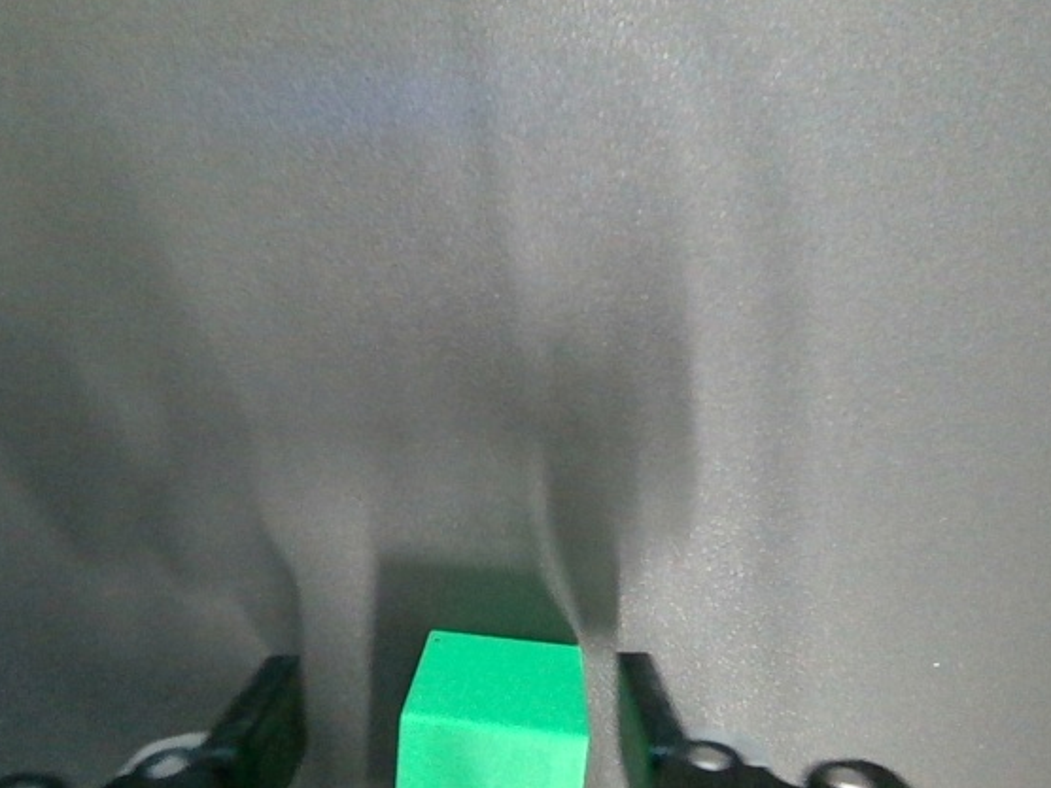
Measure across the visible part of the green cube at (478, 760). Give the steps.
Actual span ~ 3.2 cm
Opposite edges: (399, 752), (584, 771)
Span in the image = sqrt((584 - 399)**2 + (771 - 752)**2) = 186 px
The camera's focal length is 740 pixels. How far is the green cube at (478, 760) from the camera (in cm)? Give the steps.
Depth = focal length * actual span / span in the image = 740 * 3.2 / 186 = 12.7 cm
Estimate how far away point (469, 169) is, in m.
0.14
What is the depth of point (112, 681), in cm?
16.8
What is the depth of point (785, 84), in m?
0.13
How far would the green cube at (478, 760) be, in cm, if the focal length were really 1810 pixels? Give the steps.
Depth = focal length * actual span / span in the image = 1810 * 3.2 / 186 = 31.1 cm
